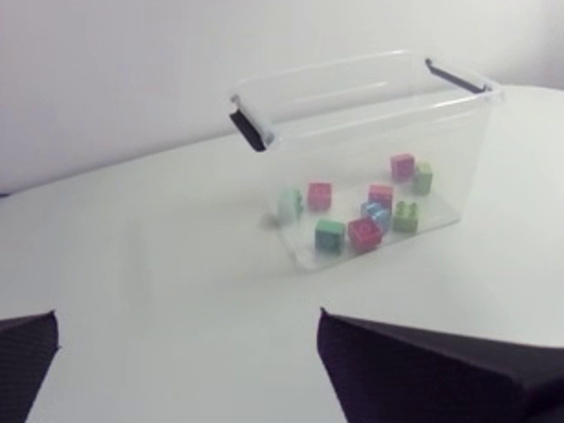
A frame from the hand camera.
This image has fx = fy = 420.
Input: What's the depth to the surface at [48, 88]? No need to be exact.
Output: 62 cm
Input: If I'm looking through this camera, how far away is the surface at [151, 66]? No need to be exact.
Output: 67 cm
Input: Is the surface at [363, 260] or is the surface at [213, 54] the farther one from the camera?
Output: The surface at [213, 54]
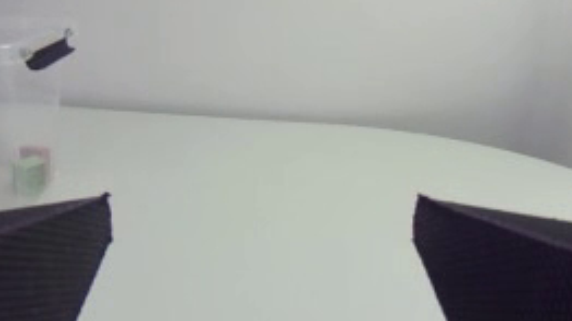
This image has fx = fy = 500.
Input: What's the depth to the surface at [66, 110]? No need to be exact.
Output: 75 cm
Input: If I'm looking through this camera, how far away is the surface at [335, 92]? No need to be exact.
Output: 81 cm
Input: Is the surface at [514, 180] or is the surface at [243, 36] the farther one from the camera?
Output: The surface at [243, 36]
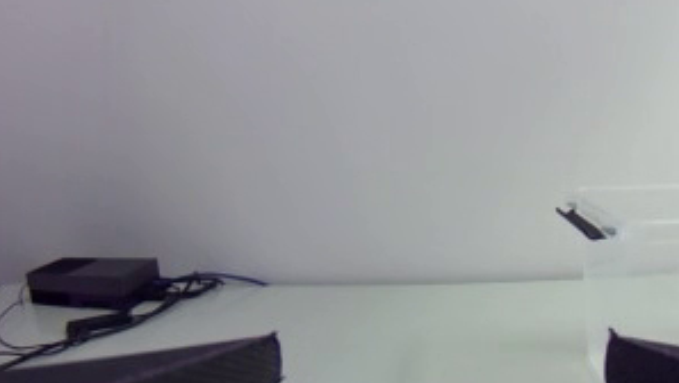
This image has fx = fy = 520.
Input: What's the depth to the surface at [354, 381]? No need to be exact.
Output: 50 cm
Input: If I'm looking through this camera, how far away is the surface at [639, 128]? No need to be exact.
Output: 69 cm
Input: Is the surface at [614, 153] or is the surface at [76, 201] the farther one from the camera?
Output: The surface at [76, 201]
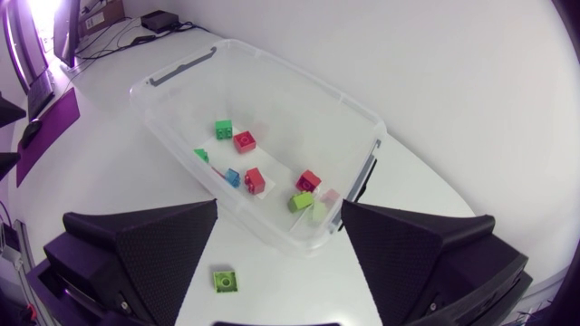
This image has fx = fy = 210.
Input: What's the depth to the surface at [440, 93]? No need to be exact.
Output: 34 cm
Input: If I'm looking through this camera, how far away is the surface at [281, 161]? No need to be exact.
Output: 38 cm
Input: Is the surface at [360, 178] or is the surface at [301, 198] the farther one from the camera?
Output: The surface at [301, 198]
